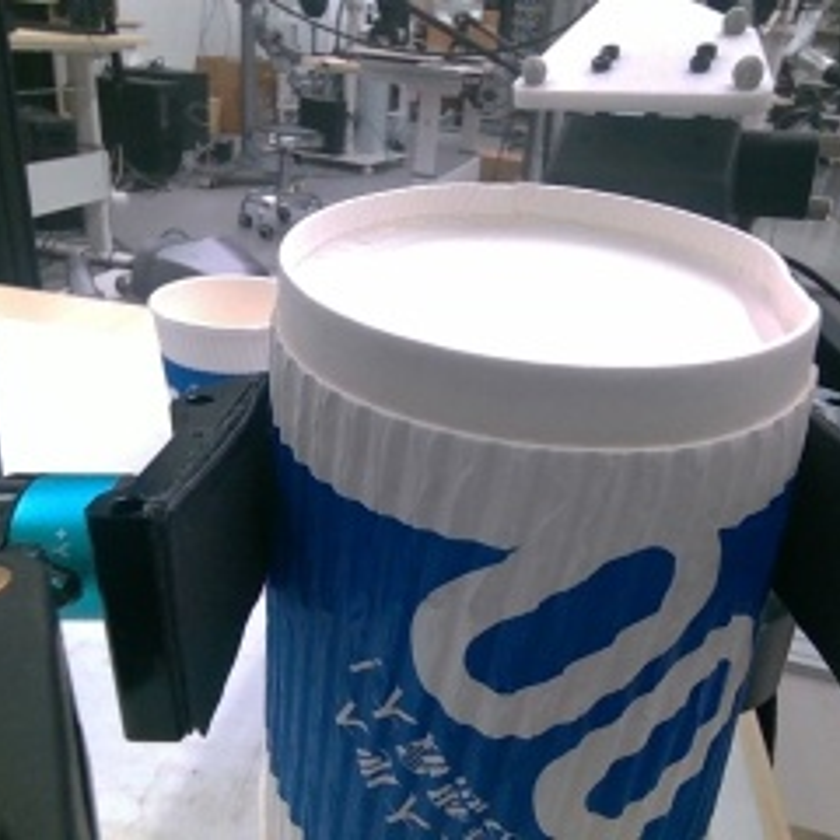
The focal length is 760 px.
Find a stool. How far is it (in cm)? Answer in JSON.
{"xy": [278, 201], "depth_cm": 334.3}
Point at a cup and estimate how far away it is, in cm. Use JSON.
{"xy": [540, 348], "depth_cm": 6.7}
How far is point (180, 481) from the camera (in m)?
0.073
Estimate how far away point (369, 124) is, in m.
4.225
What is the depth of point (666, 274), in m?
0.089
